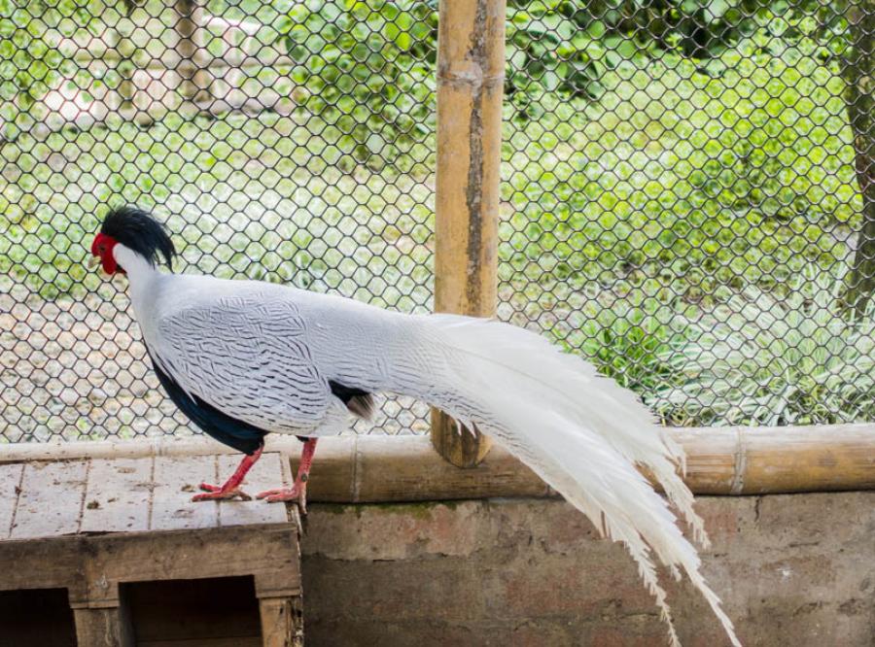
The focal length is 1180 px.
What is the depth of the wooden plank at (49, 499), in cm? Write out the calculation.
Endpoints: (49, 461), (49, 537)
Real span ≈ 15.5 cm
Span in the image = 537 - 461 = 76 px
Depth = focal length * real span / span in the image = 1180 * 15.5 / 76 = 240.7 cm
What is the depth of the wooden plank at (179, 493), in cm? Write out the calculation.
Endpoints: (183, 456), (183, 529)
Real span ≈ 15.3 cm
Span in the image = 529 - 456 = 73 px
Depth = focal length * real span / span in the image = 1180 * 15.3 / 73 = 247.3 cm
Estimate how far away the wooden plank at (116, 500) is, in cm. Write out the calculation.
Endpoints: (116, 458), (116, 532)
Real span ≈ 15.3 cm
Span in the image = 532 - 458 = 74 px
Depth = focal length * real span / span in the image = 1180 * 15.3 / 74 = 244.0 cm
